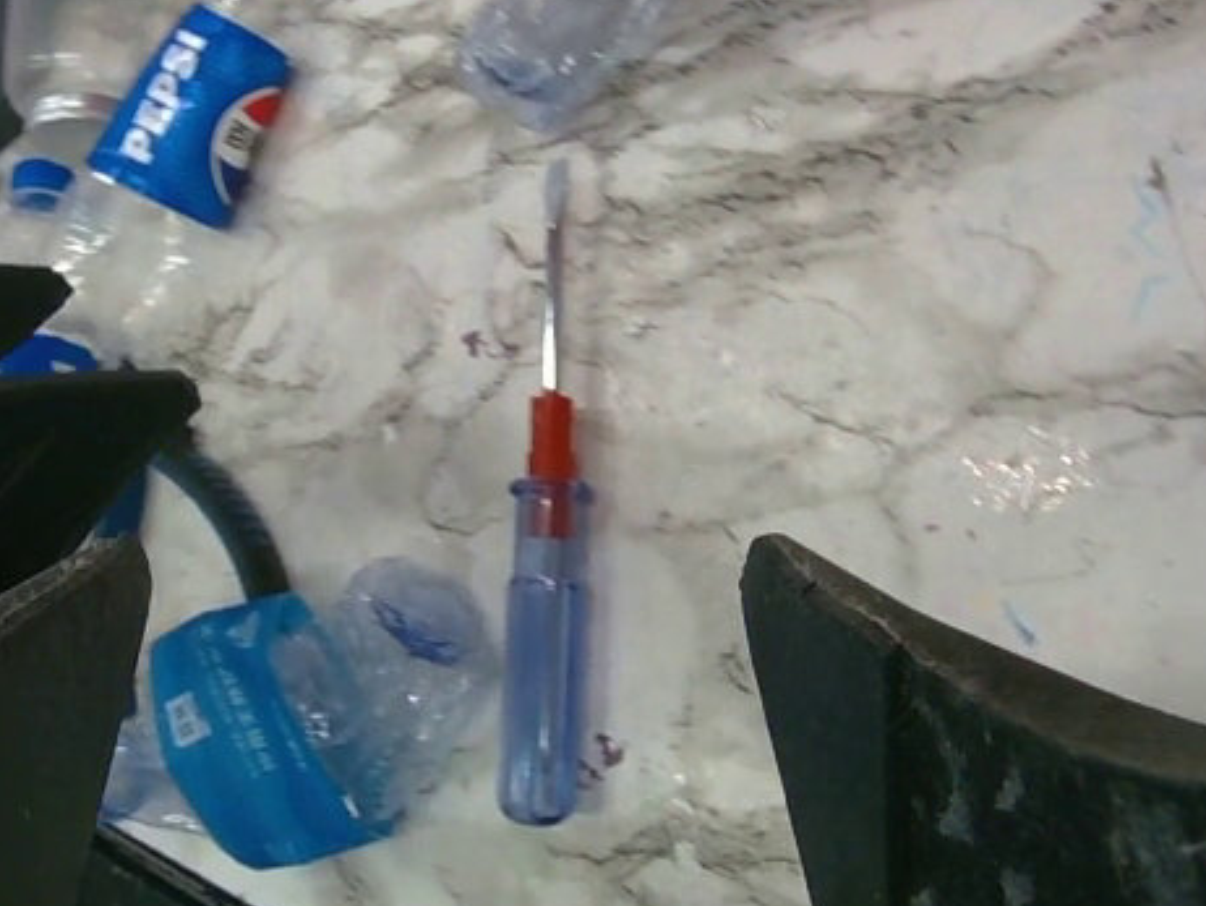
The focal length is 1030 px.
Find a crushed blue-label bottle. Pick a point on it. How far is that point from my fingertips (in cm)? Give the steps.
Where the fingertips would meet: at (440, 565), depth ≈ 14.9 cm
Crushed blue-label bottle: at (178, 142), depth ≈ 39.6 cm
Ahead = object depth - fingertip depth = 39.6 - 14.9 = 24.7 cm
Right of the fingertips ≈ -11.2 cm
Down from the fingertips ≈ -13.2 cm
Total distance = sqrt(ahead^2 + right^2 + down^2) = sqrt(24.7^2 + (-11.2)^2 + (-13.2)^2) = 30.2 cm
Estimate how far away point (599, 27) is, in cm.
29.1
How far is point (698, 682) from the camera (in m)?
0.273
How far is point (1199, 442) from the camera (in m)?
0.210
